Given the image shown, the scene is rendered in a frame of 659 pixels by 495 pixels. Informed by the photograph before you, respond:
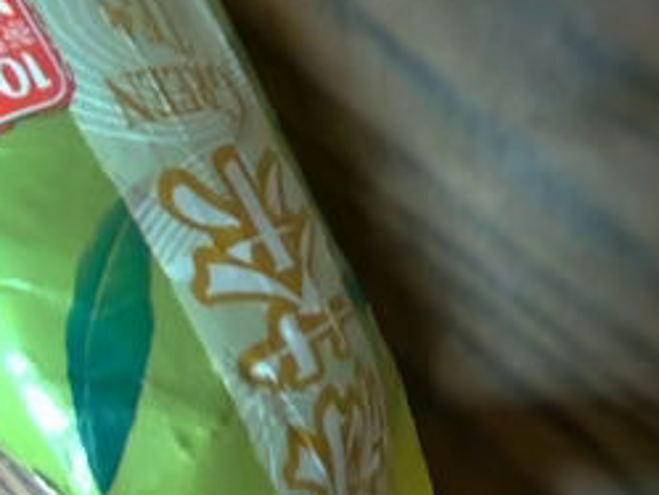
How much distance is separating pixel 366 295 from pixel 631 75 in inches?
1.63

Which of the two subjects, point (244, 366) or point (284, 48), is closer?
point (244, 366)

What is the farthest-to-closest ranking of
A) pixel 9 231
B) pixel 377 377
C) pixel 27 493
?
1. pixel 27 493
2. pixel 377 377
3. pixel 9 231

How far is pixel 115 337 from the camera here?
0.08 m

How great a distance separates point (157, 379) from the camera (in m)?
0.08

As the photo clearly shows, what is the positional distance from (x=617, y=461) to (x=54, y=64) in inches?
3.19

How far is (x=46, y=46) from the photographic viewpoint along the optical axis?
3.36 inches

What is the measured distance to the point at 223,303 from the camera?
0.08 metres

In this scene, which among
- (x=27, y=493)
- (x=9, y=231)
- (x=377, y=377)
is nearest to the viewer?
(x=9, y=231)

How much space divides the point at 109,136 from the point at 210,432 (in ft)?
0.10

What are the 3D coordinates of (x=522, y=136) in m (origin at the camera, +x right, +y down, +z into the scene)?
(0.023, -0.013, 0.107)

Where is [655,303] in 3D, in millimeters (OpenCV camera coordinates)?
(38, 7, 104)

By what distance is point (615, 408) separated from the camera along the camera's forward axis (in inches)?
4.23

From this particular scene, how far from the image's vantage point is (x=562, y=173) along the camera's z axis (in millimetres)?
106

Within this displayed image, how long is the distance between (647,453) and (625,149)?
3.7cm

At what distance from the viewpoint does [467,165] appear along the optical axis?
0.359 ft

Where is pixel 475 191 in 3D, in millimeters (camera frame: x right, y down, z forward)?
(18, -7, 110)

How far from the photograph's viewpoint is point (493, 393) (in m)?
0.11

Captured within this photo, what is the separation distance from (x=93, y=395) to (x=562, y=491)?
0.07m

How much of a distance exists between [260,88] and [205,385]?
0.142ft

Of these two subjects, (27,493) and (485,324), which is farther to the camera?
(27,493)

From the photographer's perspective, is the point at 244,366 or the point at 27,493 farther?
the point at 27,493

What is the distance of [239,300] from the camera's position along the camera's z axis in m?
0.09
